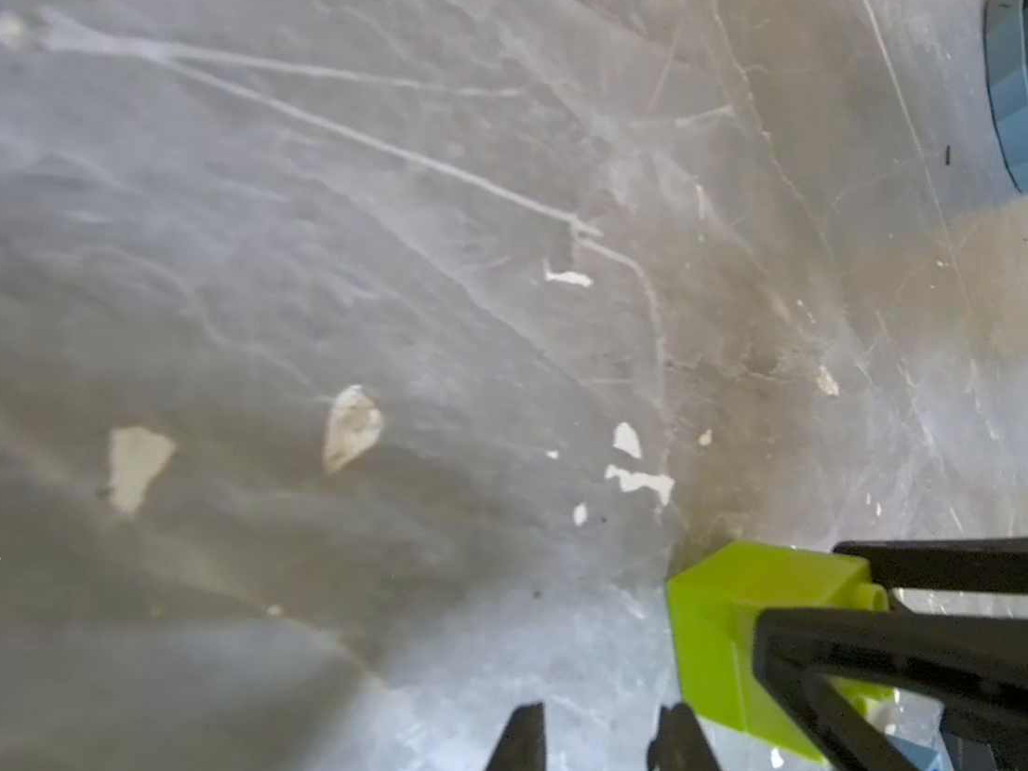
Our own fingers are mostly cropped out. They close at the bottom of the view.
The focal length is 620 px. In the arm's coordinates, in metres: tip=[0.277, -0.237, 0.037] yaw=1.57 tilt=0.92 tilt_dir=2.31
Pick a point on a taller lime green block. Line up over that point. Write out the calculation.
Taller lime green block: pixel (759, 576)
Going straight down, the gripper lands at: (477, 685)
Error right in the image: about 0.067 m
Error up in the image: about 0.013 m
Image right, in the arm's axes = (cos(yaw), sin(yaw)) = (cos(1.57), sin(1.57)) = (0.001, 1.000)
Image up, in the arm's axes = (-sin(yaw), cos(yaw)) = (-1.000, 0.001)
Move = error right * image right + error up * image up = 0.067 * (0.001, 1.000) + 0.013 * (-1.000, 0.001) = (-0.013, 0.067) m
Target = tip + move = (0.277, -0.237) + (-0.013, 0.067) = (0.264, -0.170) m
Length of the move = sqrt((-0.013)^2 + 0.067^2) = 0.068 m
Lined up already (within 0.02 m)? 0.068 >= 0.02, so no
